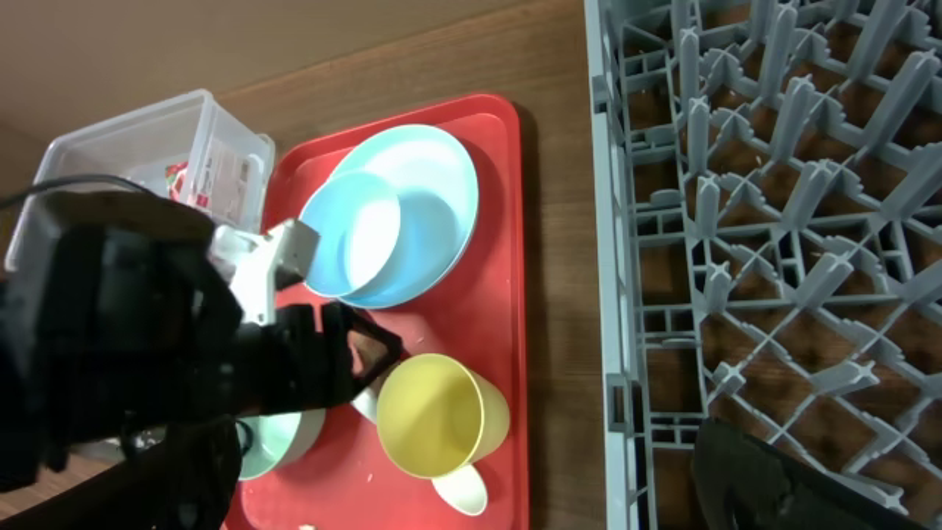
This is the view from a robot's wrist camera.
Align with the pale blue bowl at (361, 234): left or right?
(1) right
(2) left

2

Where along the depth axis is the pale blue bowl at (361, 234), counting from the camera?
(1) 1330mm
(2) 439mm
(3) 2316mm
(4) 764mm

2

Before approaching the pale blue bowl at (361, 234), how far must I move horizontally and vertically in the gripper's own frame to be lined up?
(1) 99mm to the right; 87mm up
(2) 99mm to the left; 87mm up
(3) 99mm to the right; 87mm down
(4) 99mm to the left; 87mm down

4

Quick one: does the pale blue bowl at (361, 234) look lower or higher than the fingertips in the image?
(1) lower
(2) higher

2

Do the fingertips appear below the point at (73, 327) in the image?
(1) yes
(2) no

1

